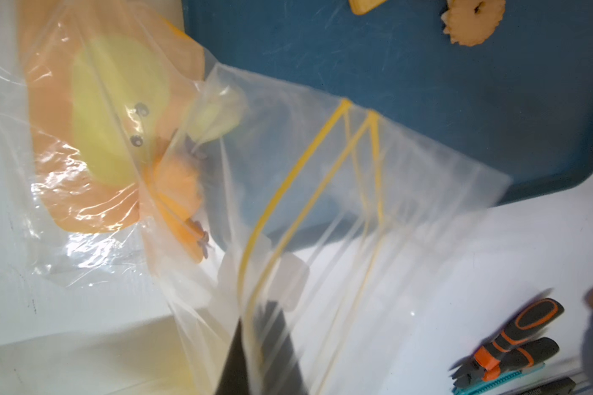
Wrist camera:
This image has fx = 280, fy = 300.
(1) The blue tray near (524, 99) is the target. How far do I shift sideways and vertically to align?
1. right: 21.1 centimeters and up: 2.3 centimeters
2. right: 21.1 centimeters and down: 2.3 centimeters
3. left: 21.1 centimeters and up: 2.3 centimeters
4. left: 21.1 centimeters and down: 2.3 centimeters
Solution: 1
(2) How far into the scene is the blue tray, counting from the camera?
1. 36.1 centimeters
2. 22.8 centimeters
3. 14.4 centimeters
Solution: 2
